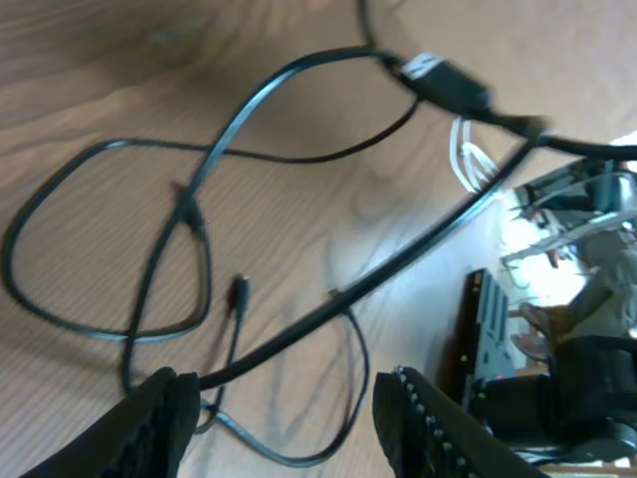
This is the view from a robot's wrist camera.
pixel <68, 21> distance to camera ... 11 in.
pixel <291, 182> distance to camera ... 16 in.
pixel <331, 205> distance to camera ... 17 in.
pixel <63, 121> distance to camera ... 10 in.
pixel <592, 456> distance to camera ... 14 in.
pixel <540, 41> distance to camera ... 28 in.
